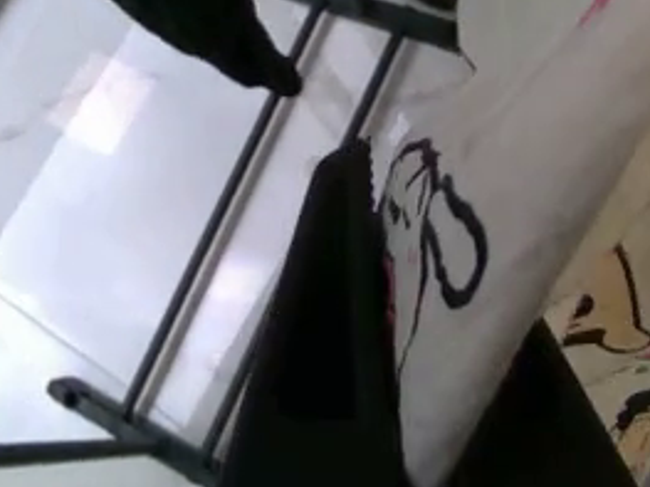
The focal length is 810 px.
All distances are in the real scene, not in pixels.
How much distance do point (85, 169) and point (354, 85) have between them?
461 mm

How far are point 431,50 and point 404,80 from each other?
0.060m

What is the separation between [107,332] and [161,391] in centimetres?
13.2

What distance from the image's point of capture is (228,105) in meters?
1.271

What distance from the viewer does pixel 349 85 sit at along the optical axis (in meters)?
1.223

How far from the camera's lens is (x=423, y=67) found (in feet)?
3.921

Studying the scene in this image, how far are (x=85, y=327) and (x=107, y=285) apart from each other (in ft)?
0.240

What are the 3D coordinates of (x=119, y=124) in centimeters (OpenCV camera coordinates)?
(-33.9, -19.5, 130.1)

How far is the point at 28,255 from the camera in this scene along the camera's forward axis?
1.301 metres

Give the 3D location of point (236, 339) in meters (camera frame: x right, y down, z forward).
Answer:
(-0.133, 0.141, 1.194)

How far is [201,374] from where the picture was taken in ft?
3.907

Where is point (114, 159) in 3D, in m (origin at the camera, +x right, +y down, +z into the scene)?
(-0.345, -0.137, 1.296)

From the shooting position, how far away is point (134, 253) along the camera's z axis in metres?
1.260

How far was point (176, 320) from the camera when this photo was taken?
121.4 centimetres

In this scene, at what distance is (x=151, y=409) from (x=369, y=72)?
60.2cm

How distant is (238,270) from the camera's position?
120.5 centimetres

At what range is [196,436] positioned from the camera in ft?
3.874
